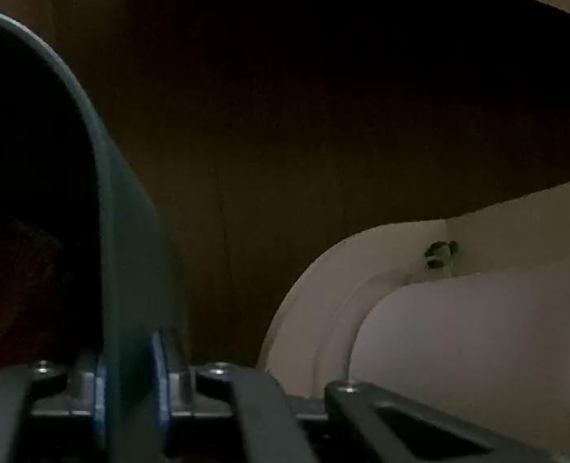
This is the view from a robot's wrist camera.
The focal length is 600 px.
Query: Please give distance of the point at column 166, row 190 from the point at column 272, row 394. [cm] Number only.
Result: 43.2
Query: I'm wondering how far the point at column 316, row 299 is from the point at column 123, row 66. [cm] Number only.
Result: 28.0
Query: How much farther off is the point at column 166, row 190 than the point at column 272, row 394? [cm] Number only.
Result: 41.5
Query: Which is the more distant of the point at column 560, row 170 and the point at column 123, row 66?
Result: point at column 560, row 170
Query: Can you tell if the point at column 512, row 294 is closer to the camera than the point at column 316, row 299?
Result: Yes.
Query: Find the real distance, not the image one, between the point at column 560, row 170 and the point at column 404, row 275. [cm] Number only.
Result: 37.0
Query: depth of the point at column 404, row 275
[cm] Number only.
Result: 63.4
